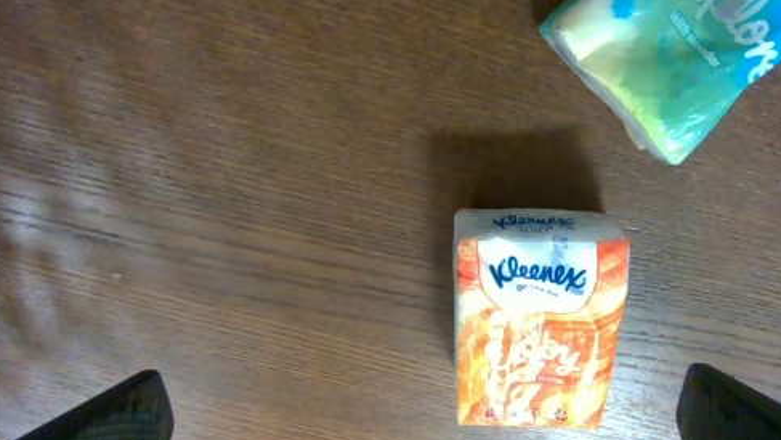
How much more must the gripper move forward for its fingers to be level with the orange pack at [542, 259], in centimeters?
6.2cm
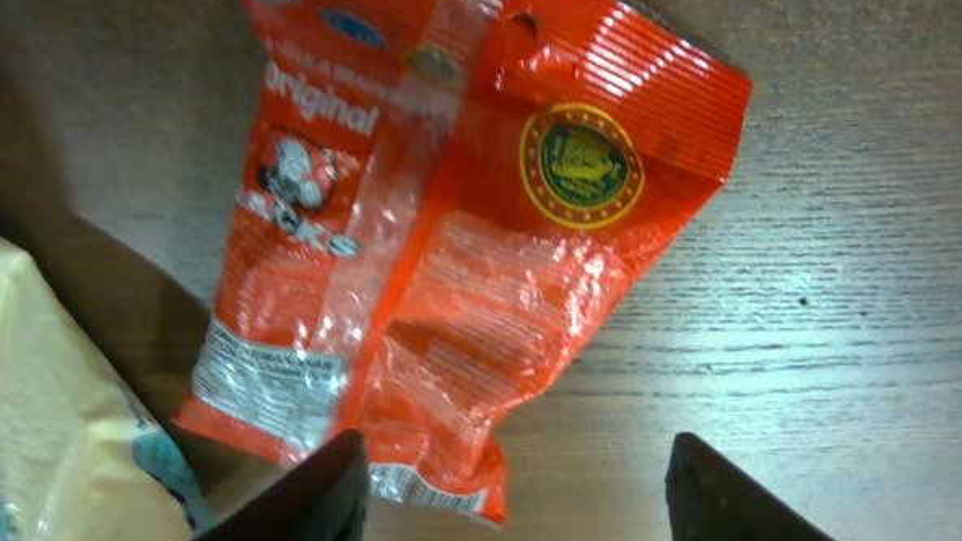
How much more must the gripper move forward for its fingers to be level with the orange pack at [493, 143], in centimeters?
3.9cm
